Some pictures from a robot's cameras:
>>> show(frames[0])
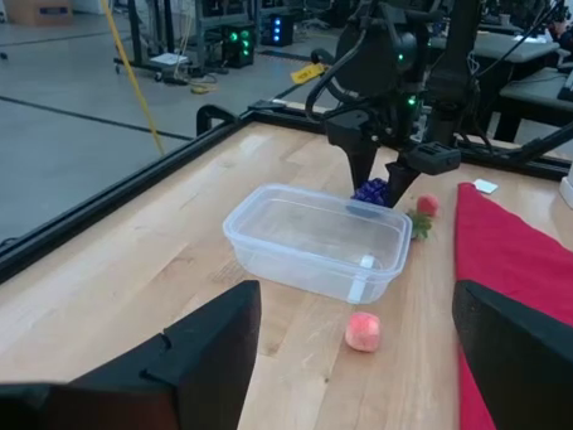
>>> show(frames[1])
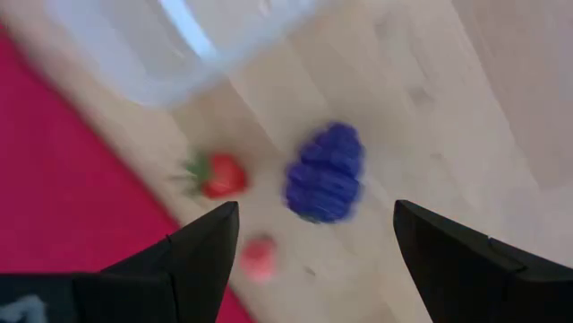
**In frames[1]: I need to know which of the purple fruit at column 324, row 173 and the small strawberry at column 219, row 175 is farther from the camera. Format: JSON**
{"result": "small strawberry"}

